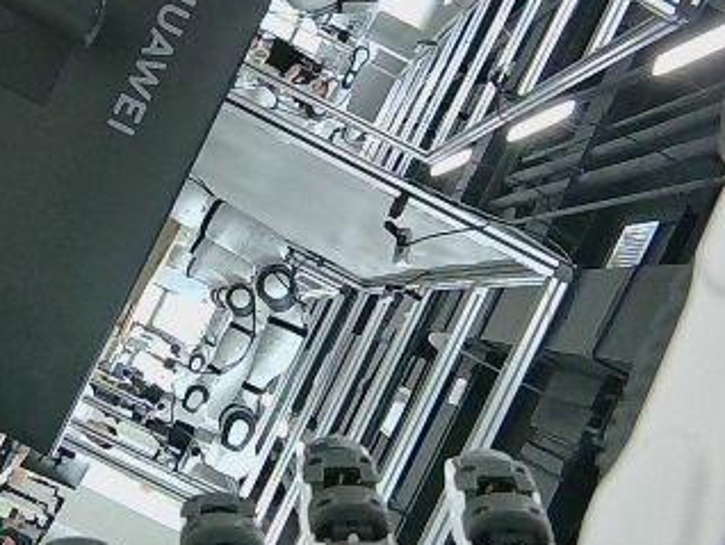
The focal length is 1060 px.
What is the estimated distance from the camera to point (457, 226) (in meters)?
2.285

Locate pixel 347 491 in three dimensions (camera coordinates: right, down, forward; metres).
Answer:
(-0.003, 0.043, 0.207)

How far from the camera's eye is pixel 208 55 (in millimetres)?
659

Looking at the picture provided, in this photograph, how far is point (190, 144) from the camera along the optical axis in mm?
665

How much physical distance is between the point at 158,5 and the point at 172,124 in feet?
0.244

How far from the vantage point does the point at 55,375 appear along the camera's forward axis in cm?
67.3

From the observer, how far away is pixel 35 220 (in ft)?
2.173

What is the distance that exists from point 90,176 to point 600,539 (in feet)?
2.011

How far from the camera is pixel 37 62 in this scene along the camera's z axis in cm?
65.4

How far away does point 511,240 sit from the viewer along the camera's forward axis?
226.1 cm

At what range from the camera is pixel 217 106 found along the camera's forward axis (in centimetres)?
66.6

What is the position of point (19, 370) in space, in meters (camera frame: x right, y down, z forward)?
(-0.223, 0.064, 0.672)

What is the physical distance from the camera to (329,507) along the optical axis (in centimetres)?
20.2

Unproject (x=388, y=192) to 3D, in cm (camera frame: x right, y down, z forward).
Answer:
(5.5, -17.3, 230.7)
